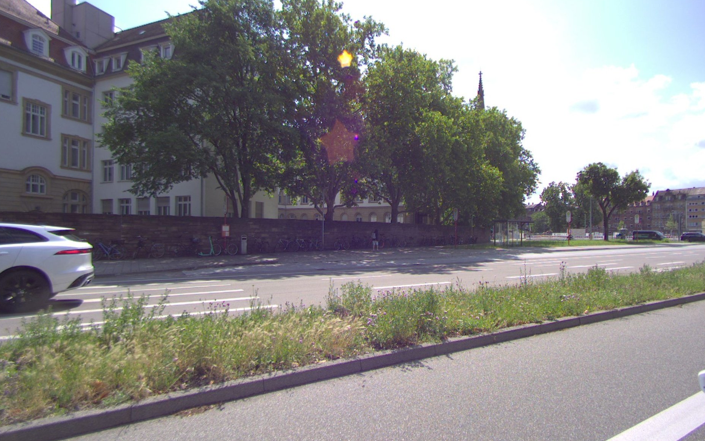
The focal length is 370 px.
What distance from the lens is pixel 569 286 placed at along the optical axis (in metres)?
8.03

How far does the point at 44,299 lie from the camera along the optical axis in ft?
26.0

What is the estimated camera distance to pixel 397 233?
117 ft

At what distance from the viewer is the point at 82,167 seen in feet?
114

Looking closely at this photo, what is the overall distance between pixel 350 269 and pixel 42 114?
108 ft

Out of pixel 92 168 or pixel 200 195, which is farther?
pixel 92 168

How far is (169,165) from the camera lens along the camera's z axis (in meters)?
18.2

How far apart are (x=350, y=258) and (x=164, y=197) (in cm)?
1958

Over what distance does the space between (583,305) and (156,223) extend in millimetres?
20716

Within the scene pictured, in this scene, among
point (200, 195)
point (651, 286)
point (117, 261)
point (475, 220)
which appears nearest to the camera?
point (651, 286)

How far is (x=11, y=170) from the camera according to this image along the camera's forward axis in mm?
29668

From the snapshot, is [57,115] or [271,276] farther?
[57,115]

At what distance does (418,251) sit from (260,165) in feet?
42.5

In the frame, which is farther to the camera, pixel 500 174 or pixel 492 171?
pixel 500 174

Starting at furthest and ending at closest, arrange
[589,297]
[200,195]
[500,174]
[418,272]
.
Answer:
[500,174] → [200,195] → [418,272] → [589,297]

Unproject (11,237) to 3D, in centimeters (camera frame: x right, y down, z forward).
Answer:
(-640, 31, 703)

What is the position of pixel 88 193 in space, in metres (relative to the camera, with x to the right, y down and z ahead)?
(-24.73, -2.41, 35.17)

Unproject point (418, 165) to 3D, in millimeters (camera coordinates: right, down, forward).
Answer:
(5240, -4200, 29458)

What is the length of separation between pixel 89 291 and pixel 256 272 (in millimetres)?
5624

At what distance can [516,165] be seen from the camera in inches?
1792

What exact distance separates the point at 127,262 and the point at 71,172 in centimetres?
2429

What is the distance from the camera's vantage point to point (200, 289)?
9.53 metres

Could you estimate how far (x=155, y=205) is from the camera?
1274 inches
